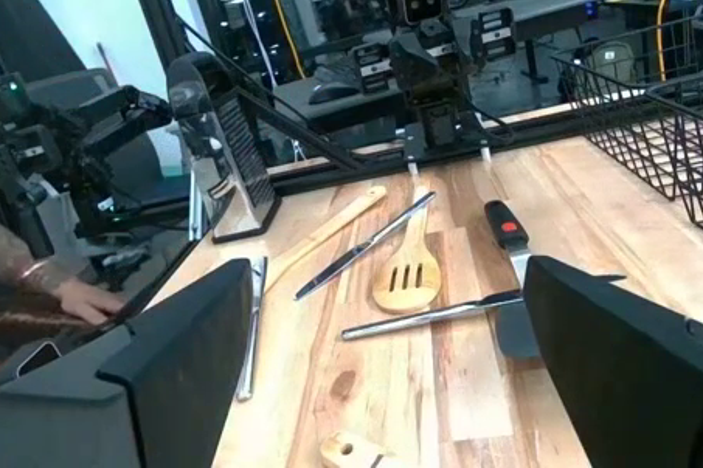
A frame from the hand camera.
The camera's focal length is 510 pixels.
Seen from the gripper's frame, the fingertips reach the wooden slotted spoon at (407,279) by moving thirty-nine millimetres right, one hundred eighty-four millimetres down and three hundred six millimetres forward.
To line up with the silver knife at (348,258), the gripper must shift left.
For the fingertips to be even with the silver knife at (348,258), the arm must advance three hundred eighty-one millimetres.
